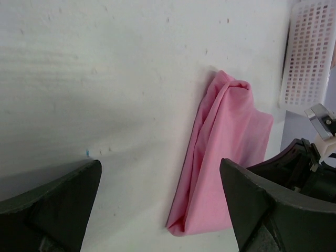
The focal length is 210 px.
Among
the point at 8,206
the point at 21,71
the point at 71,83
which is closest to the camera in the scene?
the point at 8,206

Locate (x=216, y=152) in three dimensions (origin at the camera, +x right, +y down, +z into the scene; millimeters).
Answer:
(55, 30, 249)

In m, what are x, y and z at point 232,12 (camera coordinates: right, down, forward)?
(0.086, -0.160, 0.282)

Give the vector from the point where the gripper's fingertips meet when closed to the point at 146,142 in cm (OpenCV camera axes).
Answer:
(-1.5, -1.1, 4.0)

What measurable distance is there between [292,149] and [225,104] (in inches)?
5.41

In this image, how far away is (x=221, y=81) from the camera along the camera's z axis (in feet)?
0.803

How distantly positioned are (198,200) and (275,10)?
43.6 cm

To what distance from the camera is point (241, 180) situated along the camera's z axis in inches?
4.20

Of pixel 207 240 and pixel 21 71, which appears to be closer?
pixel 21 71

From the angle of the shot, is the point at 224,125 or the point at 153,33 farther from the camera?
the point at 224,125

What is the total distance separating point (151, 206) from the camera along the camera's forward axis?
0.684ft

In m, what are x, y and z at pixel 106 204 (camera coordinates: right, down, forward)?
(-0.052, 0.062, 0.164)

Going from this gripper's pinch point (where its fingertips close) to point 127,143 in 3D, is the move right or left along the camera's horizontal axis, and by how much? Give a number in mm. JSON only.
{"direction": "left", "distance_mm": 29}

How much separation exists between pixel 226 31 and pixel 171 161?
19.0cm

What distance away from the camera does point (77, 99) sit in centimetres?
13.3

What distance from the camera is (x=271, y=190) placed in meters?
0.088

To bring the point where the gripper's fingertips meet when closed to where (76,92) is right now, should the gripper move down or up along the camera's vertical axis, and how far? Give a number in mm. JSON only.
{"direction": "up", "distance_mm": 47}

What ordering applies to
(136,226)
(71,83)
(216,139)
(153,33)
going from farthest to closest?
(216,139)
(136,226)
(153,33)
(71,83)

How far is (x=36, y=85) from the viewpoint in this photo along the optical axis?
0.113 meters

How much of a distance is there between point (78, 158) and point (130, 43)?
0.093 metres

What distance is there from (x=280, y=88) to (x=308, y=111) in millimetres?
329

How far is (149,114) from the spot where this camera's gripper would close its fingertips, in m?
0.054

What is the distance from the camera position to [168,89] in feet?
0.657

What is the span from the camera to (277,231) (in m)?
0.072

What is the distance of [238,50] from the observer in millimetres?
316

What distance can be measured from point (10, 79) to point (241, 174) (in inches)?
5.14

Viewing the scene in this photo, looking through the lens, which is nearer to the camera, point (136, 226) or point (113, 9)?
point (113, 9)
